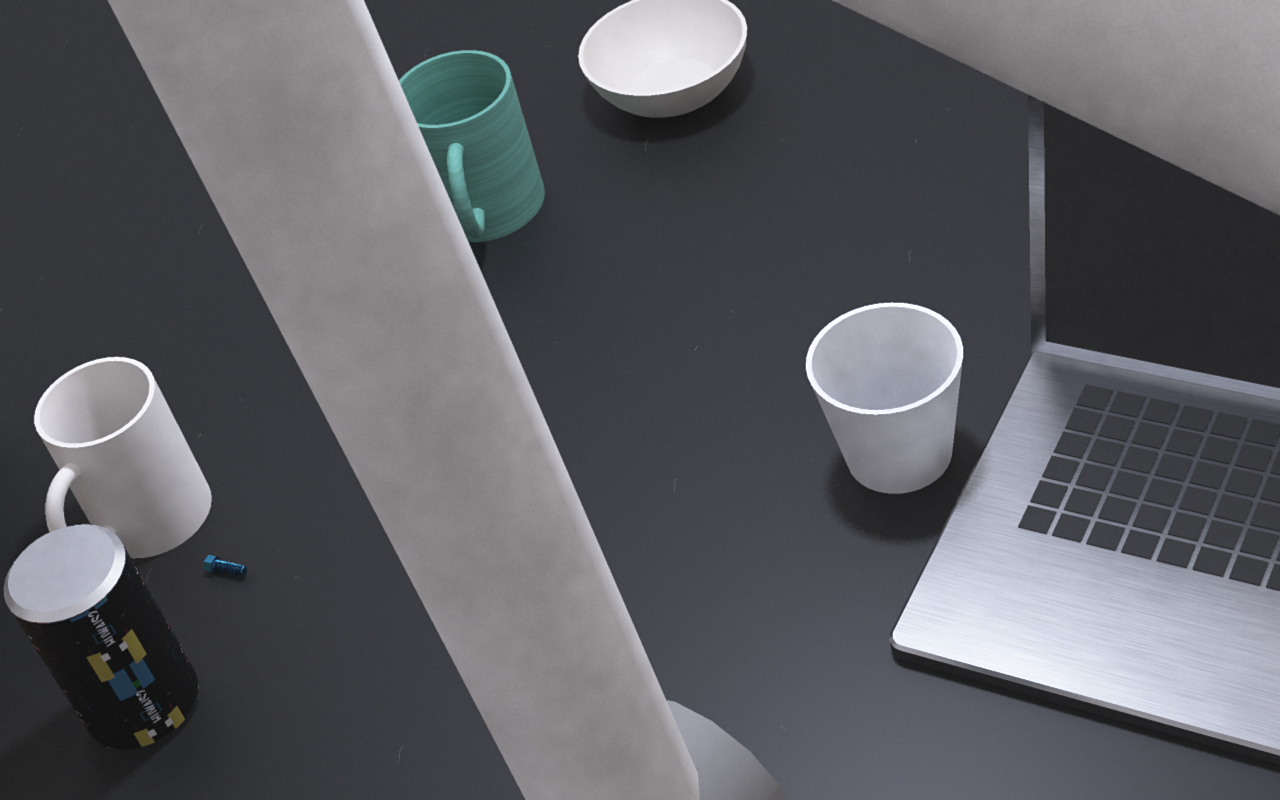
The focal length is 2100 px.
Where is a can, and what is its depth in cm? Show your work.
Location: (102, 636)
Opposite edges: (40, 537), (168, 735)
Apparent size = √((168 − 40)² + (735 − 537)²) = 236 px
True size ≈ 13.3 cm
Distance from the camera = focal length × true size ÷ apparent size = 2100 × 13.3 ÷ 236 = 118.3 cm
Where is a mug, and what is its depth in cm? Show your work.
Location: (478, 145)
Opposite edges: (444, 54), (519, 227)
Apparent size = √((519 − 444)² + (227 − 54)²) = 189 px
True size ≈ 12.5 cm
Distance from the camera = focal length × true size ÷ apparent size = 2100 × 12.5 ÷ 189 = 138.9 cm
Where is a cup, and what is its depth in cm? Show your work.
Location: (886, 377)
Opposite edges: (870, 488), (890, 303)
Apparent size = √((890 − 870)² + (488 − 303)²) = 186 px
True size ≈ 10.4 cm
Distance from the camera = focal length × true size ÷ apparent size = 2100 × 10.4 ÷ 186 = 117.4 cm
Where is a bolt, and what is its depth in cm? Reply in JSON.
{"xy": [223, 566], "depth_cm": 123.7}
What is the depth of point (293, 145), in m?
0.631
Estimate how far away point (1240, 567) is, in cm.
108.6
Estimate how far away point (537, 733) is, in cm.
80.7
